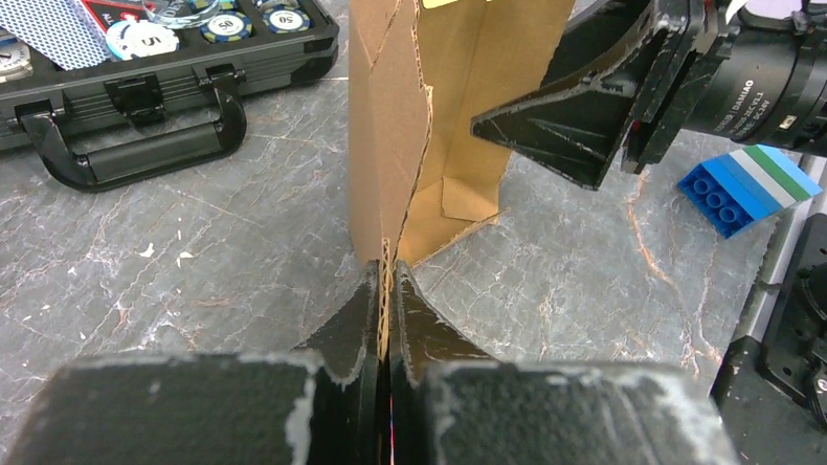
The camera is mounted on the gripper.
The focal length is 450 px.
[request] Where does the paper box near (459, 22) sit laterally compared with the fingertips, in centimeters? A rough figure will do. Just the number. Positive means right.
[reply] 4
[request] Sideways distance, fingertips to the blue block near (727, 203), in centimeters? A rough figure will do. Just the number. Use signs: + is right.
[reply] 29
[request] Project the fingertip-to-paper box vector onto the approach axis: how long is it, in centimeters? A rough figure will do. Just the number.
[reply] 16
[request] What advance is still needed to bring the fingertips level with the blue block near (727, 203), in centimeters? A rough figure will do. Just the number.
[reply] 17
